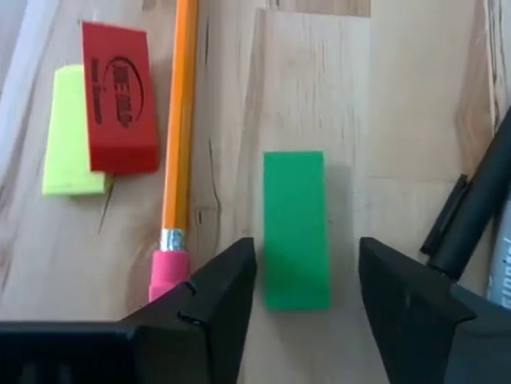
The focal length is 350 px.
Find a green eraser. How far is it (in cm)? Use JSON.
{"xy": [294, 228], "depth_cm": 9.7}
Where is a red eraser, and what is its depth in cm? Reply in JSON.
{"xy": [118, 96], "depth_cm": 10.6}
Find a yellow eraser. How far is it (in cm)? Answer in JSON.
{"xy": [70, 133], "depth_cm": 11.2}
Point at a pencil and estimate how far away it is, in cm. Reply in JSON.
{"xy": [178, 128], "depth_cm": 10.8}
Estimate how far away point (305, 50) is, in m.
0.126
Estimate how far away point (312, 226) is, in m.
0.098
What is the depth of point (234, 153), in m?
0.117
